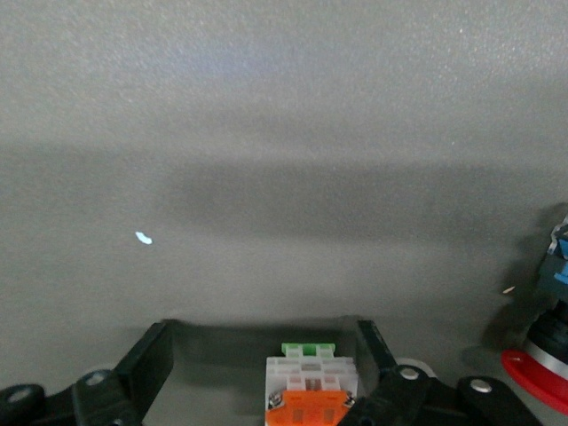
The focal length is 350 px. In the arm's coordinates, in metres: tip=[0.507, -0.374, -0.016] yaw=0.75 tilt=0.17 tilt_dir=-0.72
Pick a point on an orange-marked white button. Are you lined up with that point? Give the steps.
Orange-marked white button: pixel (308, 401)
Spot straight below the gripper: (265, 346)
Gap right in the image: about 0.018 m
Gap up in the image: about 0.001 m
Image right, in the arm's axes = (cos(yaw), sin(yaw)) = (cos(0.75), sin(0.75)) = (0.732, 0.682)
Image up, in the arm's axes = (-sin(yaw), cos(yaw)) = (-0.682, 0.732)
Move = gap right * image right + gap up * image up = 0.018 * (0.732, 0.682) + 0.001 * (-0.682, 0.732) = (0.012, 0.013) m
New position = tip + move = (0.507, -0.374) + (0.012, 0.013) = (0.519, -0.361) m
Length of the move = sqrt(0.012^2 + 0.013^2) = 0.018 m
Lined up (within 0.02 m)? 0.018 < 0.02, so yes
